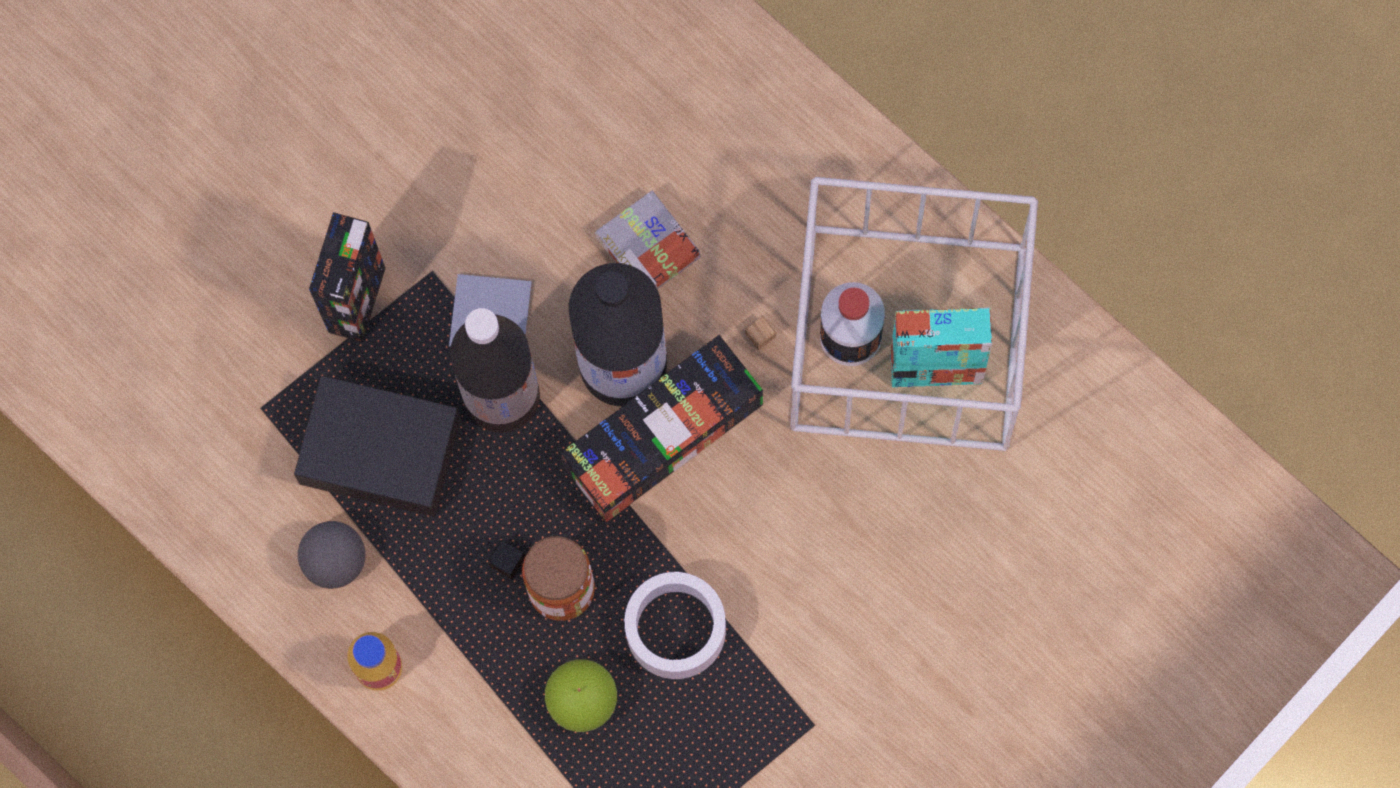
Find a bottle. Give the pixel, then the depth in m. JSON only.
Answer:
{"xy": [495, 371], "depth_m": 3.786}

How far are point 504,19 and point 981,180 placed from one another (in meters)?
0.799

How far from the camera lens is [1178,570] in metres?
3.953

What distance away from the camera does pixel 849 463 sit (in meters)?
3.982

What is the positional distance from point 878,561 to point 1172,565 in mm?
290

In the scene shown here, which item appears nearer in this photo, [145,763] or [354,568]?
[354,568]

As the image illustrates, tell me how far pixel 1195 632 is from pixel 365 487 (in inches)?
32.59

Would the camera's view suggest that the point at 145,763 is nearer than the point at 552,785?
No

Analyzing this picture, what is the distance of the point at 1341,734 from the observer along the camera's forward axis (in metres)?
4.524

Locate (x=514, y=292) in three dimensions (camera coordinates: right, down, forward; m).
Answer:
(-0.186, -0.102, 4.019)

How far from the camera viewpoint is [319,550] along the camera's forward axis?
3903mm

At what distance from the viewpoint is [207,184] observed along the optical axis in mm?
4055

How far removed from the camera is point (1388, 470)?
4590 mm

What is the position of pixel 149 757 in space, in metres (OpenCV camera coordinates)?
(-0.624, 0.412, 4.539)

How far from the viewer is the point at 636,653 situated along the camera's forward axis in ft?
12.768

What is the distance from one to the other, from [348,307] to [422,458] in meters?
0.172

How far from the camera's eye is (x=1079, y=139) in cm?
468.2
